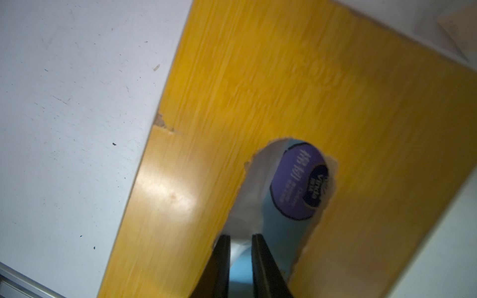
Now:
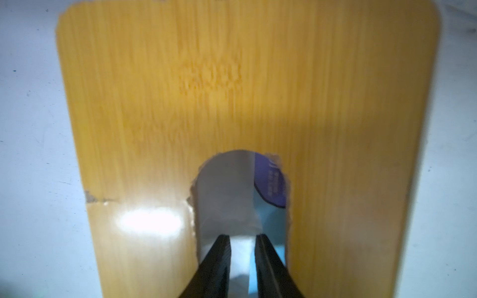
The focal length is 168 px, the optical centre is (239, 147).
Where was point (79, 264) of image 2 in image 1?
[40, 197]
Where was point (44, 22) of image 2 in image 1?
out of view
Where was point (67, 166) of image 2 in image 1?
[68, 81]
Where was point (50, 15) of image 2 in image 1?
out of view
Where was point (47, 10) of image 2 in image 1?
out of view
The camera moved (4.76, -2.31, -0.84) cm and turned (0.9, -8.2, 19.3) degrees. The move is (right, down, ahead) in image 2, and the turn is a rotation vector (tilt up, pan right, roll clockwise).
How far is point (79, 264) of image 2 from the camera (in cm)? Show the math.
Same point in image 1: (40, 197)
Lens distortion: small, but non-square pixels can throw off triangulation
Depth by eye ≈ 21.6 cm
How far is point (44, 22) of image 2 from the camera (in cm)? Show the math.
Same point in image 1: out of view, so can't triangulate
Depth by eye ≈ 15.3 cm
